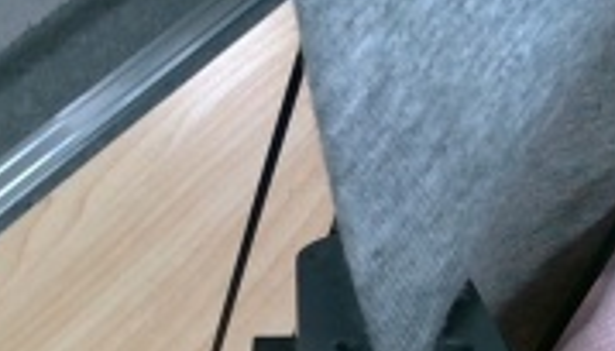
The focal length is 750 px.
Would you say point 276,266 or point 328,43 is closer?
point 328,43

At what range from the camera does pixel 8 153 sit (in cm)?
118.9

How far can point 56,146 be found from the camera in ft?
3.91

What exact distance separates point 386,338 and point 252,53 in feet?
1.24

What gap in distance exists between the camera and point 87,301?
347mm

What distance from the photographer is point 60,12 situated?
54.83 inches

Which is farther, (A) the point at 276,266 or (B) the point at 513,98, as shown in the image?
(A) the point at 276,266

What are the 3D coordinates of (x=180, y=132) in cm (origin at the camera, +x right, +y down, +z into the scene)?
(-6.9, -2.3, 41.0)

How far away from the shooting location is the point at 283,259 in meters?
0.36

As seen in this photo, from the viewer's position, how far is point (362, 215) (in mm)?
78

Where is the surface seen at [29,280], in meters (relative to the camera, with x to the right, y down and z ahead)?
(-0.135, 0.051, 0.357)

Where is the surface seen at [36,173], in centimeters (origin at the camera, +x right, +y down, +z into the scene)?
(-42.3, -0.1, 116.2)

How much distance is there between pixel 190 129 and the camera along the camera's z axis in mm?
411

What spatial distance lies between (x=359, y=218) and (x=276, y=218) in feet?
0.96

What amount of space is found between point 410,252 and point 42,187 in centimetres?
114.3

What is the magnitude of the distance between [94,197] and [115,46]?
39.12 inches

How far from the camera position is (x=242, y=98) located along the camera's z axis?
0.42 m

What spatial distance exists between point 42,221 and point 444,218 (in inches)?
13.13

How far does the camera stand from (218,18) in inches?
53.25
